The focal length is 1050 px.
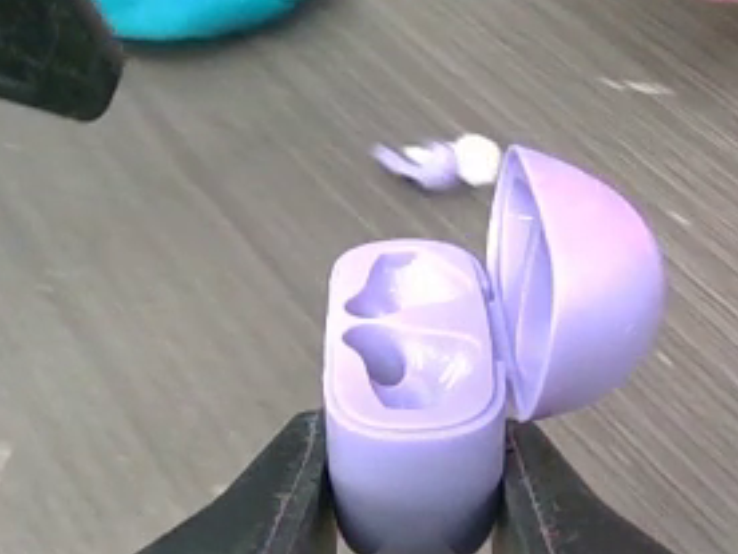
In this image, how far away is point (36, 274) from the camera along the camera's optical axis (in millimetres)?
368

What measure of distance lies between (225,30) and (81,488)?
0.612 ft

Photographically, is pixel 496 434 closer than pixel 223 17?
Yes

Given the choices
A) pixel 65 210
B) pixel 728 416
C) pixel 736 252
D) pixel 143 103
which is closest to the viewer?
pixel 728 416

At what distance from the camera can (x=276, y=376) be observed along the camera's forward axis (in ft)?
1.080

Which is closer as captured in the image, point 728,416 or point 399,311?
point 399,311

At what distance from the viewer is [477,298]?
126 mm

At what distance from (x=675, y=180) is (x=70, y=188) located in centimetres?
21.5

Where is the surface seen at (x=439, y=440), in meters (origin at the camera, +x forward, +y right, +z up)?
(0.109, 0.007, -0.017)

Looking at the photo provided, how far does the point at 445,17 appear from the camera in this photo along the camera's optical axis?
1.352 ft

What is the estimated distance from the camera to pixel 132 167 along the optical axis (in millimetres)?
390

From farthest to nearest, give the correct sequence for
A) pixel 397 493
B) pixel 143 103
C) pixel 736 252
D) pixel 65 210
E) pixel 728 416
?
pixel 143 103
pixel 65 210
pixel 736 252
pixel 728 416
pixel 397 493

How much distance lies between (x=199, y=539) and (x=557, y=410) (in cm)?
4.3

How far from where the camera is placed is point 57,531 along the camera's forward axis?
0.310 m

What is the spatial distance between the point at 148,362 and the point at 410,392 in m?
0.238

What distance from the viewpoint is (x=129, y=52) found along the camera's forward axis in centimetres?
42.7

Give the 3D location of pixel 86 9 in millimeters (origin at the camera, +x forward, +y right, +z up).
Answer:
(164, -43, 41)

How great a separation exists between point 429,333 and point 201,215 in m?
0.260

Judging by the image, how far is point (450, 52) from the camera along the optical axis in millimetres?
400

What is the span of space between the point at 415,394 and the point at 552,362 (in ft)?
0.050

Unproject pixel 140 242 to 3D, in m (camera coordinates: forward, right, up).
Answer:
(0.369, -0.079, 0.012)

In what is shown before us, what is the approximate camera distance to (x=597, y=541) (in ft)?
0.310

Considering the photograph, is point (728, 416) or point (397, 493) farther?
point (728, 416)
